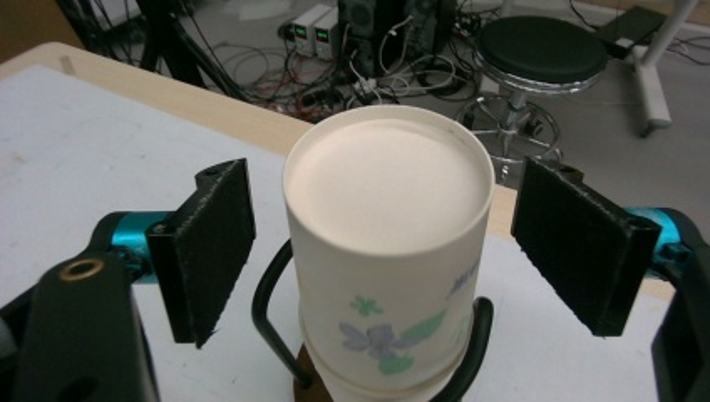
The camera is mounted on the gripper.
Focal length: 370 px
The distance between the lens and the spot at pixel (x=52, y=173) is 15 inches.
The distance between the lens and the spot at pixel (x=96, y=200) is 14 inches.
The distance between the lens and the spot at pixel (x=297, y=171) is 4 inches.
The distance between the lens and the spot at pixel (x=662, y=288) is 11 inches.
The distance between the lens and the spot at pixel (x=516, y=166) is 46 inches.
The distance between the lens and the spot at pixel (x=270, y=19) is 79 inches.
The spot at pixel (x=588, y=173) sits 47 inches from the camera.
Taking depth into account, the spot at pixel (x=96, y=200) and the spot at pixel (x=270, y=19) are 77 inches apart.
